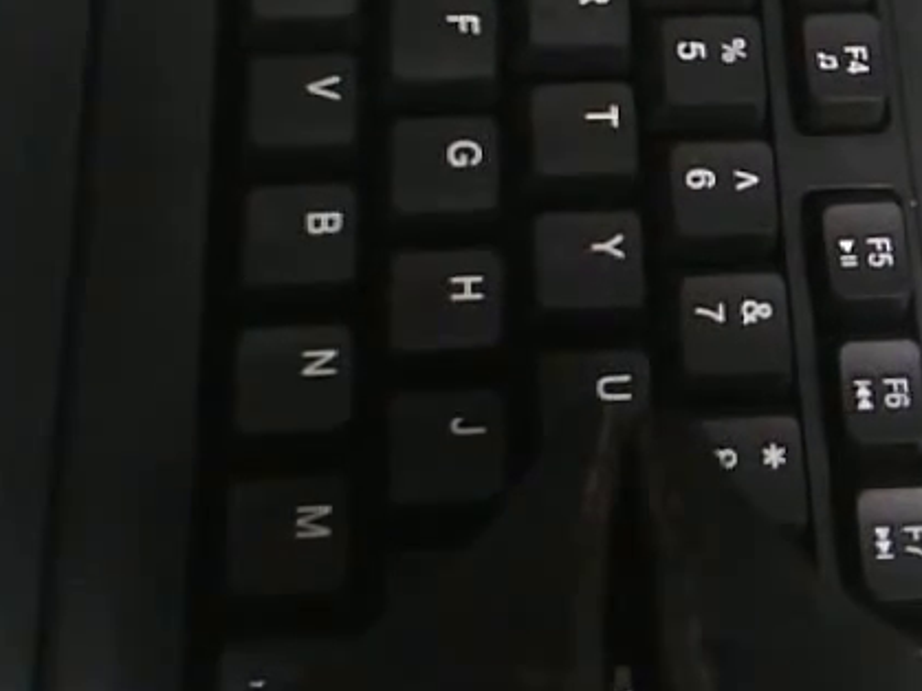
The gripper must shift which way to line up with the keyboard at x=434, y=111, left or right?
left
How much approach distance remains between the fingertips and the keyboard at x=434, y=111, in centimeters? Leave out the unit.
5
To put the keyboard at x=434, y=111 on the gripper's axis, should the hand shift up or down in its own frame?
up
